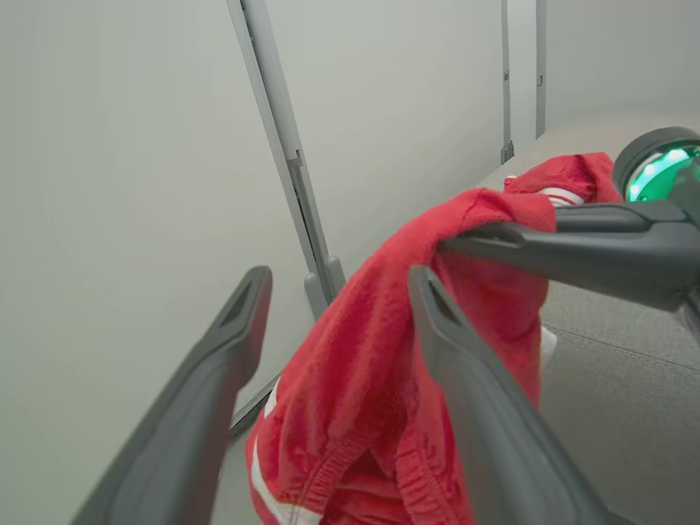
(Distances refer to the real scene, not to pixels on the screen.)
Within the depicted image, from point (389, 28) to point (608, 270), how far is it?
36.68 inches

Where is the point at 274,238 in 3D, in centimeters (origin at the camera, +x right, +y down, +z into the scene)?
(-15.1, -4.9, 71.7)

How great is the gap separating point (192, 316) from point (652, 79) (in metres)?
1.404

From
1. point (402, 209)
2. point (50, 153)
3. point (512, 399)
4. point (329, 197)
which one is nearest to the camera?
point (512, 399)

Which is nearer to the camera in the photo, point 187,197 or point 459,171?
point 187,197

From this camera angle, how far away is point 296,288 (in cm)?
78.8

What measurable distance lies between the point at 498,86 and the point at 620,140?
0.690 meters

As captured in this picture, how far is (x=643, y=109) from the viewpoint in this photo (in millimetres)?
1005

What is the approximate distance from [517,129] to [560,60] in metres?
0.314

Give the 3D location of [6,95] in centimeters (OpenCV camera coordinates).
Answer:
(-40.1, -19.5, 38.9)

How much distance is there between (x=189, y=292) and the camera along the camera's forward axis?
23.78 inches

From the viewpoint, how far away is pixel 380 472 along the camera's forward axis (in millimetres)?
140

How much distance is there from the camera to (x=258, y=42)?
0.613 m

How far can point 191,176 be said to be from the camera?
0.571m

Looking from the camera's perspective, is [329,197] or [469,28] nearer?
[329,197]

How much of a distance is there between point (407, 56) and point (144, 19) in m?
0.654

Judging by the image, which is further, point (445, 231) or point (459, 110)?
point (459, 110)

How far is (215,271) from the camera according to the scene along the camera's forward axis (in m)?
0.634

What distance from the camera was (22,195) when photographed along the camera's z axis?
419 millimetres

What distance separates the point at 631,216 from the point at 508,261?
46mm

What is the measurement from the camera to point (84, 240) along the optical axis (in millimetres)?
478

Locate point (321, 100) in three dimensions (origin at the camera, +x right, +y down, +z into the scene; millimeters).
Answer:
(-58, -341, 737)

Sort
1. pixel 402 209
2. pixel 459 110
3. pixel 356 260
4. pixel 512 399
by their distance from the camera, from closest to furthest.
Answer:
pixel 512 399 < pixel 356 260 < pixel 402 209 < pixel 459 110
